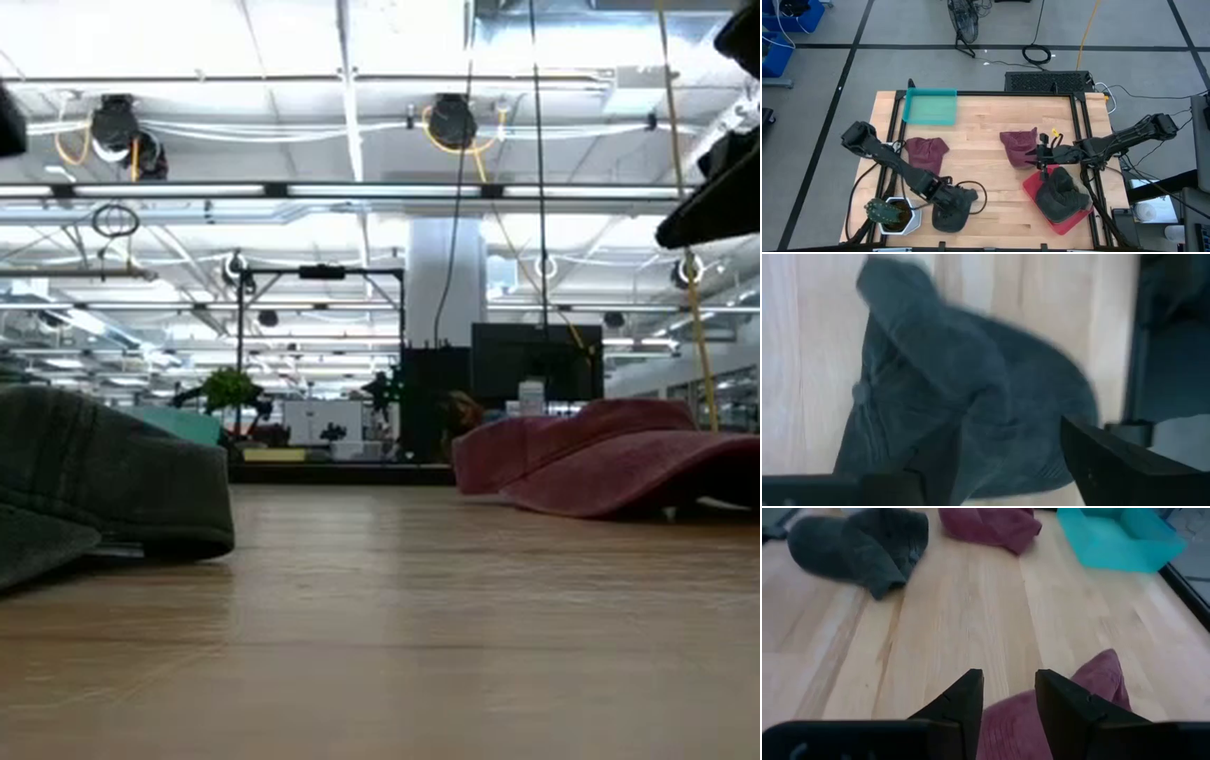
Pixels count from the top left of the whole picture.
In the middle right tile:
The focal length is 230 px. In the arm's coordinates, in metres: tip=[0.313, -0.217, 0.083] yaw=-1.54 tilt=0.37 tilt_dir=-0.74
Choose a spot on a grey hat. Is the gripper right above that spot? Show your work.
Grey hat: at (965, 394)
Spot straight below the gripper: (992, 409)
Gap right in the image ≈ -0.016 m
Gap up in the image ≈ 0.009 m
Image right, in the arm's axes = (cos(yaw), sin(yaw)) = (cos(-1.54), sin(-1.54)) = (0.031, -1.000)
Image up, in the arm's axes = (-sin(yaw), cos(yaw)) = (1.000, 0.031)
Move = gap right * image right + gap up * image up = -0.016 * (0.031, -1.000) + 0.009 * (1.000, 0.031) = (0.009, 0.016) m
New position = tip + move = (0.313, -0.217) + (0.009, 0.016) = (0.322, -0.201) m
Distance to move = sqrt(0.009^2 + 0.016^2) = 0.018 m
Lined up (within 0.02 m)? 0.018 < 0.02, so yes
